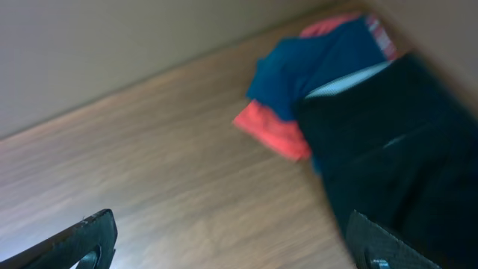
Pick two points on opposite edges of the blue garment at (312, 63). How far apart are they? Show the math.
Physical size ≈ 20.9 cm
Edges: (257, 99), (367, 29)
Size in the image = √((367 − 257)² + (99 − 29)²) = 130 px
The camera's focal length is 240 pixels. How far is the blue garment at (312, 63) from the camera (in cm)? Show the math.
Depth = focal length × physical size / size in the image = 240 × 20.9 / 130 = 38.6 cm
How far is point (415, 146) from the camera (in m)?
0.32
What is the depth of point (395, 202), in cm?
30.2
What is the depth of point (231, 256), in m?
0.32
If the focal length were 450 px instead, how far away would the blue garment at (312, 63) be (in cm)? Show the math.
Depth = focal length × physical size / size in the image = 450 × 20.9 / 130 = 72.3 cm
